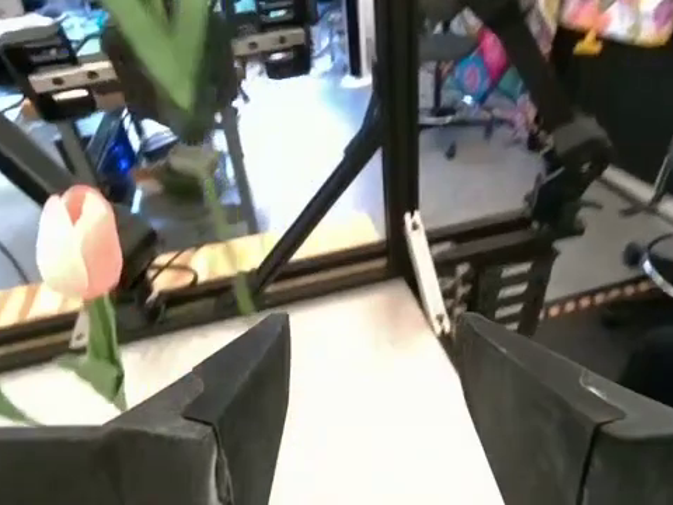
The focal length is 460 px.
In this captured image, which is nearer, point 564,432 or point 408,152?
point 564,432

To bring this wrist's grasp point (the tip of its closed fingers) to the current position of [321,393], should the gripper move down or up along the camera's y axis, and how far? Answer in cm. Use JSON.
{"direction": "down", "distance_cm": 13.4}

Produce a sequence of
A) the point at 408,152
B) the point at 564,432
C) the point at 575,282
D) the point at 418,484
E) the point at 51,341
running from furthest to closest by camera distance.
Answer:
the point at 575,282 → the point at 51,341 → the point at 408,152 → the point at 418,484 → the point at 564,432

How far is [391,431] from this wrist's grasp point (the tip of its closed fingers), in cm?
37.9

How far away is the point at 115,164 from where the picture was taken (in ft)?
6.729

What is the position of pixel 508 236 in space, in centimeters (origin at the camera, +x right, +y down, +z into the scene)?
(24.6, -2.3, 65.3)

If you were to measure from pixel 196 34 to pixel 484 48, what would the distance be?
2833 millimetres

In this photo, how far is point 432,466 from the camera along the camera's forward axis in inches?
16.49

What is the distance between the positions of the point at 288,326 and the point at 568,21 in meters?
2.567

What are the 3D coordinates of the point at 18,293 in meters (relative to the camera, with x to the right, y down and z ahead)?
(-0.490, 0.064, 0.688)

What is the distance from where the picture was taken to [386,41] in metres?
0.448

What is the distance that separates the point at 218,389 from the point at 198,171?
2029 mm

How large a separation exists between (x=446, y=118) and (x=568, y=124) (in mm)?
2333

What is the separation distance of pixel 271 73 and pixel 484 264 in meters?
0.439

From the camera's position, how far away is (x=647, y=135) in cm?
204.7

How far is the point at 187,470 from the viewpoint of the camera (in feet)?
0.161

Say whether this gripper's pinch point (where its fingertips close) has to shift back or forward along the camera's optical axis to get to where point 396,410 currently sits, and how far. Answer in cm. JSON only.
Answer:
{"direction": "forward", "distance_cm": 36.0}

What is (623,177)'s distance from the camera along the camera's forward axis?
223.0cm

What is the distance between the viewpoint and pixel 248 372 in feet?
0.241

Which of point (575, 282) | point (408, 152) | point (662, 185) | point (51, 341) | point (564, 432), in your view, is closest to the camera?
point (564, 432)

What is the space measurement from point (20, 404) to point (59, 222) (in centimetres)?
47.1

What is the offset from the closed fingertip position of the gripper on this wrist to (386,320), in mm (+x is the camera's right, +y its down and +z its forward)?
(54, 65, 463)

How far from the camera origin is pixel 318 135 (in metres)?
3.039

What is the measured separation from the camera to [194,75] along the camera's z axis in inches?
10.00

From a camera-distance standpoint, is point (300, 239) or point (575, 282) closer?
point (300, 239)

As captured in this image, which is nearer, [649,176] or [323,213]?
[323,213]

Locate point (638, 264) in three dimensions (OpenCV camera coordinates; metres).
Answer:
(1.175, 0.046, 1.765)
